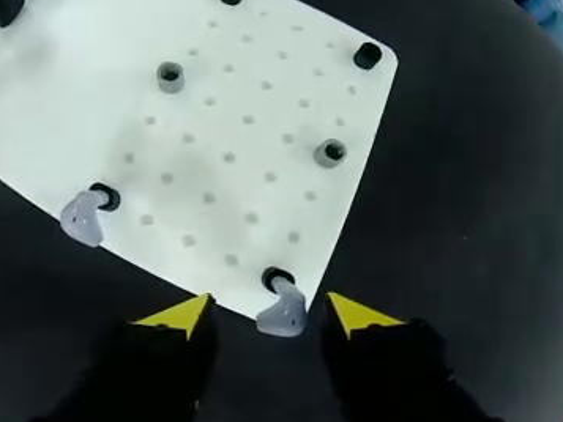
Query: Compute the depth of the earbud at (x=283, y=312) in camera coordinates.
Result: ~11.1 cm.
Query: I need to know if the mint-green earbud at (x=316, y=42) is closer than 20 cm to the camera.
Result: Not found.
